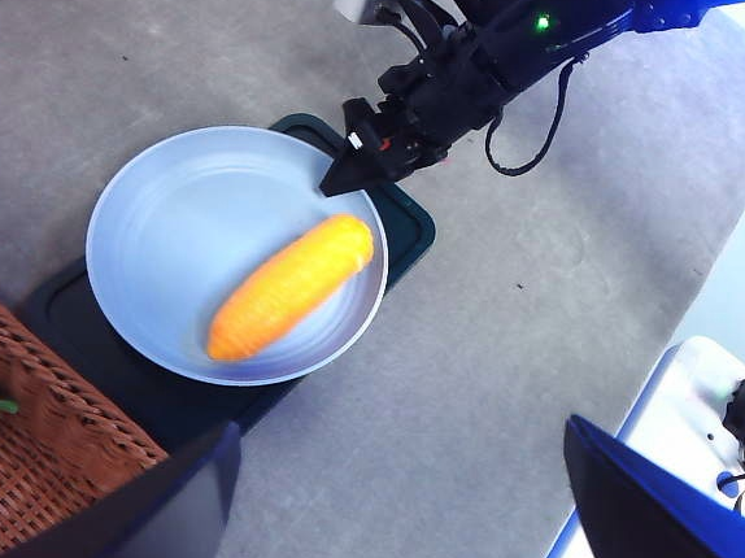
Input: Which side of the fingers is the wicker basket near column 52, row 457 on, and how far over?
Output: For the wicker basket: 0.207 m to the left.
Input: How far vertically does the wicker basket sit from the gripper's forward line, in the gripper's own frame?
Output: Offset is 0.141 m down.
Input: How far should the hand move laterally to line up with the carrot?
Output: About 0.075 m to the left, I think.
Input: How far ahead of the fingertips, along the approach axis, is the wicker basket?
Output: About 0.186 m.
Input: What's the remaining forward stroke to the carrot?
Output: Approximately 0.279 m.
